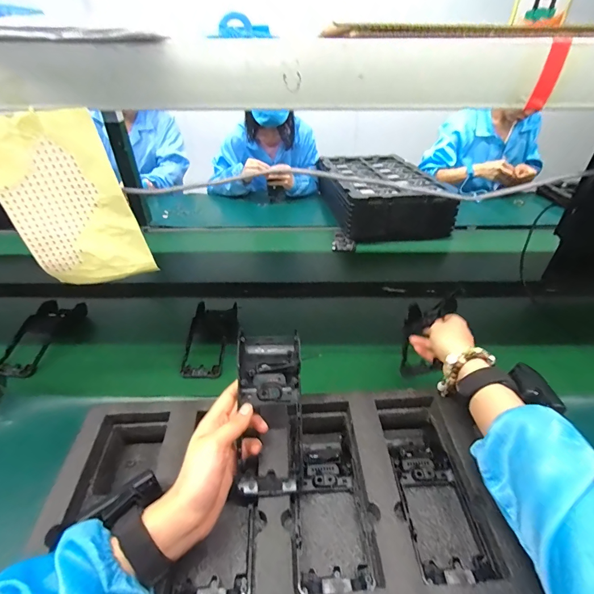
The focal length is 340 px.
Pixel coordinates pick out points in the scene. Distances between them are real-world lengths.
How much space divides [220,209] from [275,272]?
35.2cm

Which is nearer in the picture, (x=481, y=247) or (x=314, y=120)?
(x=481, y=247)

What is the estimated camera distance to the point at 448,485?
15.18 inches

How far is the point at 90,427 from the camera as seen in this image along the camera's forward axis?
413 mm

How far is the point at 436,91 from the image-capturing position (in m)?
0.294

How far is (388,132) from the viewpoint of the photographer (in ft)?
6.120

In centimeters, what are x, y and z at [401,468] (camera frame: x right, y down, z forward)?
(12.5, 20.5, 40.4)

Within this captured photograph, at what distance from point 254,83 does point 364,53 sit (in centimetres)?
9.3

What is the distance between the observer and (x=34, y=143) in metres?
0.316

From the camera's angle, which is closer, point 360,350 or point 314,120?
point 360,350

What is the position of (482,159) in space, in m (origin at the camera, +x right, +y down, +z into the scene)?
(0.704, -0.523, 1.283)

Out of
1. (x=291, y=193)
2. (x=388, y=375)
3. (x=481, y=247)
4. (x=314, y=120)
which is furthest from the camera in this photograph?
(x=314, y=120)

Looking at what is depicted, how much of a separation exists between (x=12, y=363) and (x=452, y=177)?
4.690ft

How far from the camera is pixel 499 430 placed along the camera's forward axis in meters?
0.323

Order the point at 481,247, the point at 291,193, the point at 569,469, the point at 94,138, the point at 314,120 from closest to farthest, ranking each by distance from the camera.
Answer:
the point at 569,469 < the point at 94,138 < the point at 481,247 < the point at 291,193 < the point at 314,120

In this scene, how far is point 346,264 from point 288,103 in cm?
77.9

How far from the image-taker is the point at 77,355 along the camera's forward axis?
630 mm

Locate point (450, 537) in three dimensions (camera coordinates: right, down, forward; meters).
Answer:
(0.159, 0.248, 0.349)

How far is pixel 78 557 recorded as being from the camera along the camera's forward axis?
265 mm

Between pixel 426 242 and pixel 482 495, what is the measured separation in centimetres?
76.8

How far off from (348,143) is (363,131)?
0.365 ft

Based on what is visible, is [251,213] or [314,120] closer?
[251,213]

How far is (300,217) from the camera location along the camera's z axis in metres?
1.321
